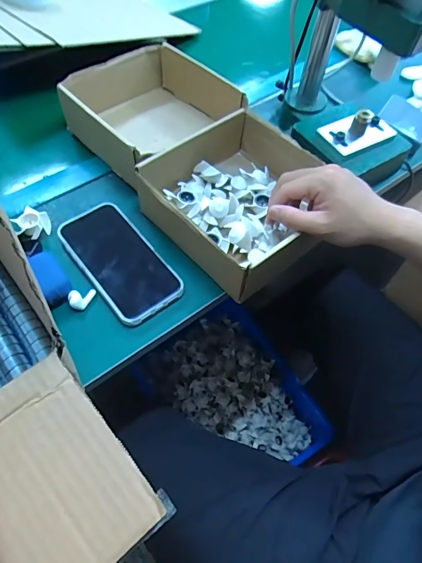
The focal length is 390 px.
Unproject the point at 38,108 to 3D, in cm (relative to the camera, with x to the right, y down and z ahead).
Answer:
(-29.7, -29.9, 68.2)

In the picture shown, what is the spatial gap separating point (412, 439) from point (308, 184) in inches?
13.86

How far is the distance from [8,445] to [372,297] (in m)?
0.60

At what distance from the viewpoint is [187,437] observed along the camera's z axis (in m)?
0.54

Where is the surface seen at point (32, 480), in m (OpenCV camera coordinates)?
(-0.120, 0.133, 0.264)

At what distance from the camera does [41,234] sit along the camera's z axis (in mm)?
492

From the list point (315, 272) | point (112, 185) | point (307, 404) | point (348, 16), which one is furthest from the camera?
point (307, 404)

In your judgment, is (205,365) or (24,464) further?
(205,365)

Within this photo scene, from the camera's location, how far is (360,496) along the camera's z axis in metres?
0.47

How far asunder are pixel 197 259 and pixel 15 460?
28.2cm

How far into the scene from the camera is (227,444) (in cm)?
55.2

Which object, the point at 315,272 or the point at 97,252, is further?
the point at 315,272

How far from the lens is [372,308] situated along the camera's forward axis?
26.21 inches

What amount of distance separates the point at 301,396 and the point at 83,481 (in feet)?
2.70

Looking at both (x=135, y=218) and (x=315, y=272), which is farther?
(x=315, y=272)

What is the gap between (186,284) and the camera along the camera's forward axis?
46.4 centimetres

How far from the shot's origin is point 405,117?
2.134 ft

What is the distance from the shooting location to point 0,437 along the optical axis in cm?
27.0

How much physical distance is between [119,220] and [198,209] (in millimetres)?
101

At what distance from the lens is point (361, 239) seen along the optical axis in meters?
0.41

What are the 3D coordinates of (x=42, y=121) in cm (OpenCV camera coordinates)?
(-29.6, -28.1, 69.2)

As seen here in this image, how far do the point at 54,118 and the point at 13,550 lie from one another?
2.161 ft

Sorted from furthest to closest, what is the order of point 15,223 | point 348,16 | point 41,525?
1. point 15,223
2. point 348,16
3. point 41,525
